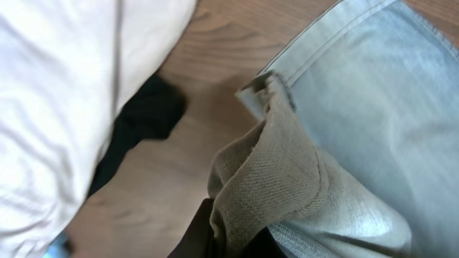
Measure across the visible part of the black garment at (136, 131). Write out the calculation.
Real size ~ 16.4 cm
Endpoints: (92, 182), (174, 88)
Size in the image = sqrt((174 - 92)**2 + (182 - 88)**2) = 125 px
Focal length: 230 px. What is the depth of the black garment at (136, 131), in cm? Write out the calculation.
Distance from the camera = focal length * real size / size in the image = 230 * 16.4 / 125 = 30.2 cm
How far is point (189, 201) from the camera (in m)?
0.319
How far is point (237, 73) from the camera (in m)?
0.285
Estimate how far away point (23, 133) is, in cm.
26.4
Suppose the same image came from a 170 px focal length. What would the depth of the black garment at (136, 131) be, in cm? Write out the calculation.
Distance from the camera = focal length * real size / size in the image = 170 * 16.4 / 125 = 22.3 cm
